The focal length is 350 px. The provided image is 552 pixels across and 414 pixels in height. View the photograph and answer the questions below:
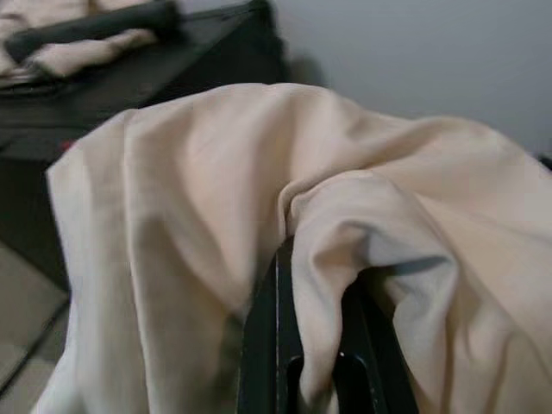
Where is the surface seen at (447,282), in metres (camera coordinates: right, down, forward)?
(0.033, 0.015, 0.068)

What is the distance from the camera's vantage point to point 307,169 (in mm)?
108

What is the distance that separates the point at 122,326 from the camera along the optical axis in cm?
7.5

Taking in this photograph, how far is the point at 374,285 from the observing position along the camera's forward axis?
2.96 inches

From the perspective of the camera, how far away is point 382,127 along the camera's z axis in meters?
0.118

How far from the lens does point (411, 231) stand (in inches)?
2.73

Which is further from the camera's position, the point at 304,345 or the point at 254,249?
the point at 254,249

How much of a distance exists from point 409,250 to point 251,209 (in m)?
0.042

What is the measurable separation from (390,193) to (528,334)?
0.129 feet

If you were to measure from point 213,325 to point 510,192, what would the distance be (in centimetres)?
9.5

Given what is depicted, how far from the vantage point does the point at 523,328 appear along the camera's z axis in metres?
0.071

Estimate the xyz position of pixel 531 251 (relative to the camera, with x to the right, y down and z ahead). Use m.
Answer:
(0.063, 0.012, 0.086)

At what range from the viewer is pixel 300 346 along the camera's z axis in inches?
2.47

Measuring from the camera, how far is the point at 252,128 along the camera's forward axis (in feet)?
0.368

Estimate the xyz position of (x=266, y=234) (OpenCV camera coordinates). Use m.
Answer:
(-0.003, 0.008, 0.093)

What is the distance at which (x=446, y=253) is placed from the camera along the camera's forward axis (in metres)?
0.069

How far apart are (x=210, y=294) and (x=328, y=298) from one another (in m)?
0.029

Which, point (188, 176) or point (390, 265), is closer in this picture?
point (390, 265)

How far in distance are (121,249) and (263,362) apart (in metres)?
0.045

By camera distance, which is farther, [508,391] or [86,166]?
[86,166]

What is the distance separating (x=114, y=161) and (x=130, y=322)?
5.4cm
